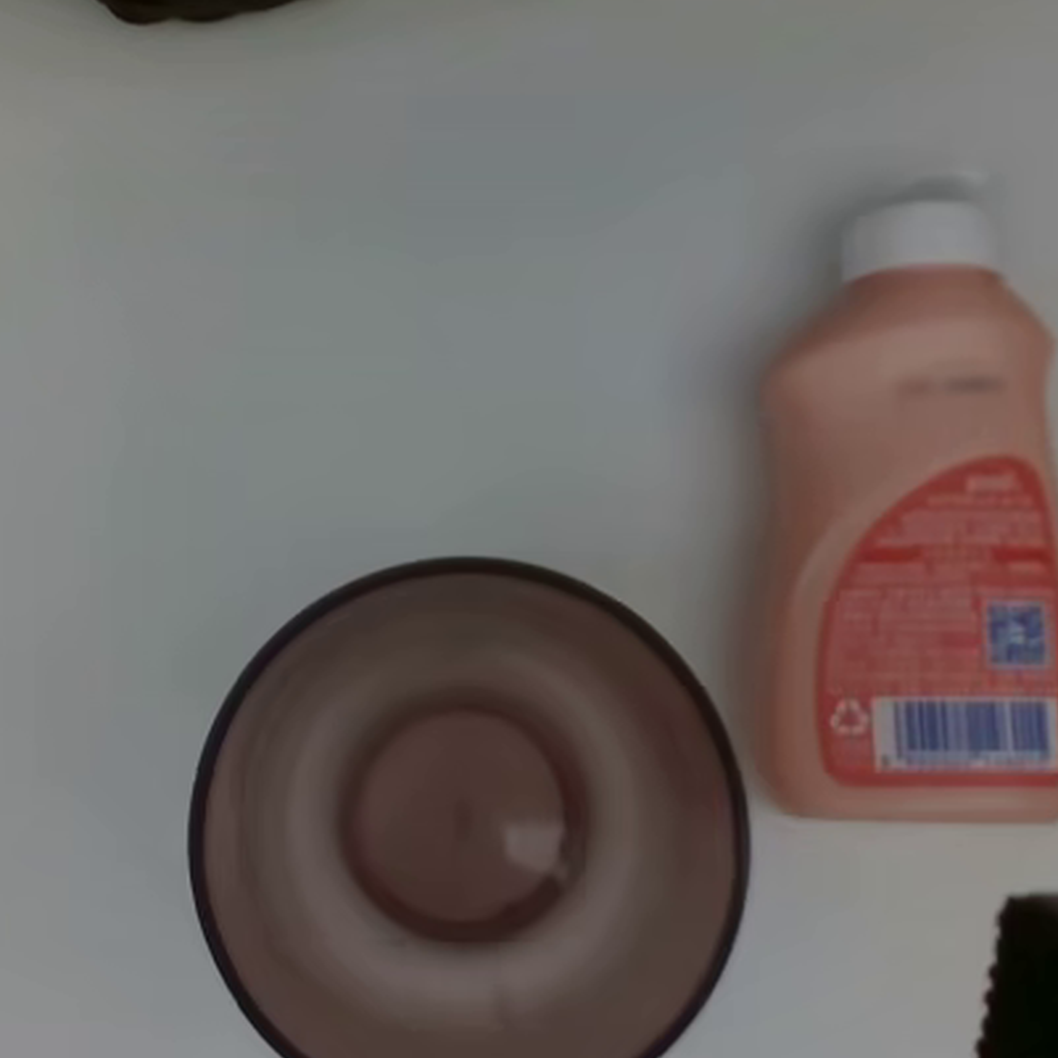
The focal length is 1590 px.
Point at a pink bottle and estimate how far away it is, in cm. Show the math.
Location: (924, 689)
Edges: (927, 201), (927, 819)
Apparent span = 819 - 201 = 618 px
Physical span ≈ 10.7 cm
Depth = focal length · physical span / apparent span = 1590 · 10.7 / 618 = 27.5 cm
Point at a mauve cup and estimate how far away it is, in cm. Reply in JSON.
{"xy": [468, 816], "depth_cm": 29.5}
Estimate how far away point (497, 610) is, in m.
0.204
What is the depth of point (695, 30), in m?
0.311
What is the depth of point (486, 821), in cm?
29.5
